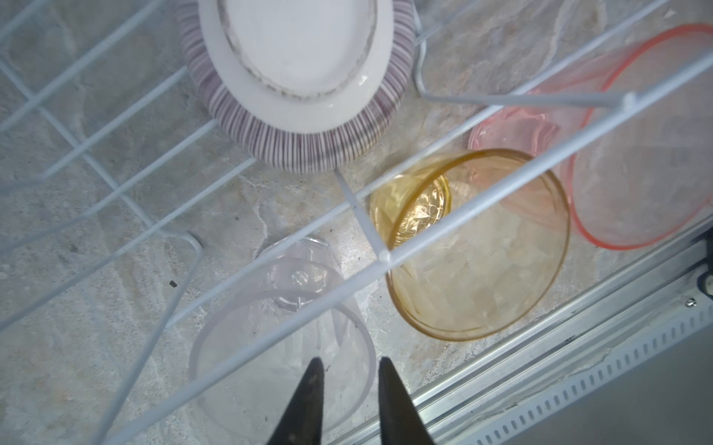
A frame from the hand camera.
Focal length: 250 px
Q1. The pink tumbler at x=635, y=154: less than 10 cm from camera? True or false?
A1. false

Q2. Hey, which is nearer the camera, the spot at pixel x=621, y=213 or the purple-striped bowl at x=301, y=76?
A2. The purple-striped bowl at x=301, y=76 is in front.

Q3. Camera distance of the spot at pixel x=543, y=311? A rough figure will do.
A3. Roughly 25 cm.

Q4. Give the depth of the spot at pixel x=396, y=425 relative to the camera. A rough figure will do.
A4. 6 cm.

